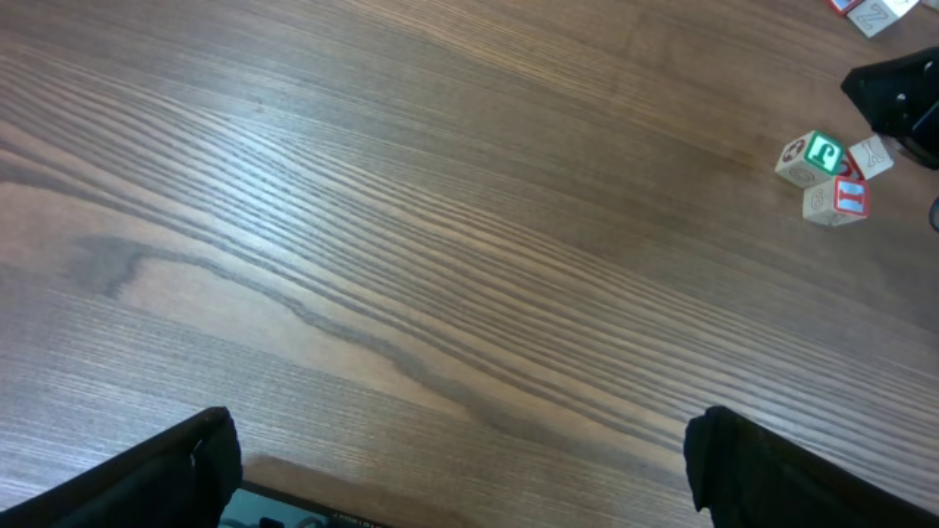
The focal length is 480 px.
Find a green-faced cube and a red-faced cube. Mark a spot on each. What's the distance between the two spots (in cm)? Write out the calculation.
Green-faced cube: at (810, 160), depth ≈ 36.7 cm
Red-faced cube: at (837, 203), depth ≈ 35.9 cm
Gap in the image plane ≈ 3.7 cm
Depth gap = 36.7 − 35.9 = 0.8 cm
Straight-line distance = √(gap in the image plane² + depth gap²) = √(3.7² + 0.8²) = 3.8 cm
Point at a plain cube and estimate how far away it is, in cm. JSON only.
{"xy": [869, 153], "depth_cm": 37.2}
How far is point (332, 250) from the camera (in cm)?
34.2
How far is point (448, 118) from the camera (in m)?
0.369
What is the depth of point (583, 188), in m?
0.372
